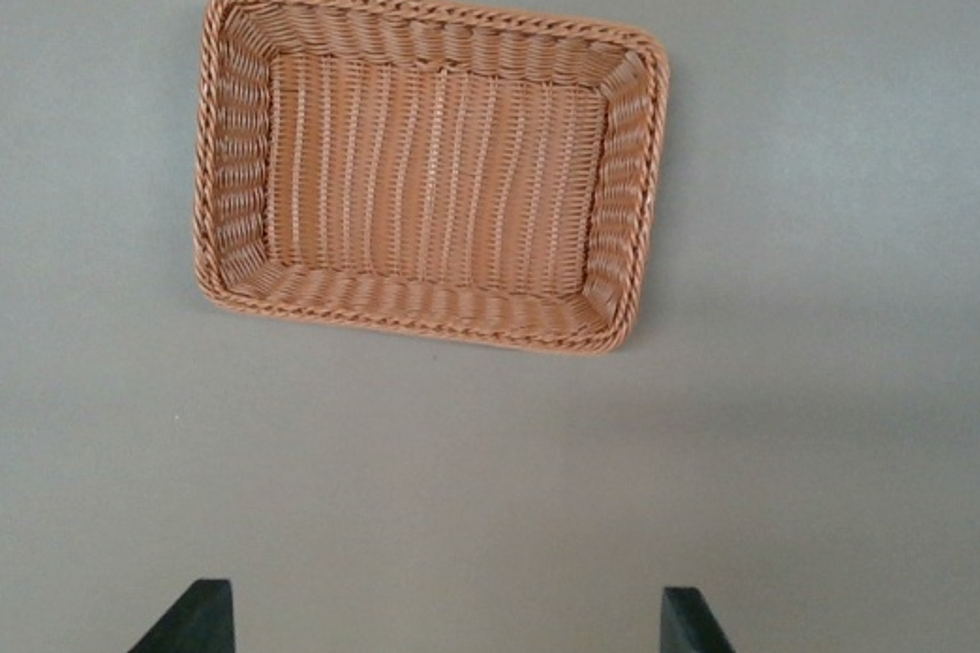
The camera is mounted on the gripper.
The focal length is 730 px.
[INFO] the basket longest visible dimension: 347 millimetres
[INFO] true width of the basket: 246 millimetres
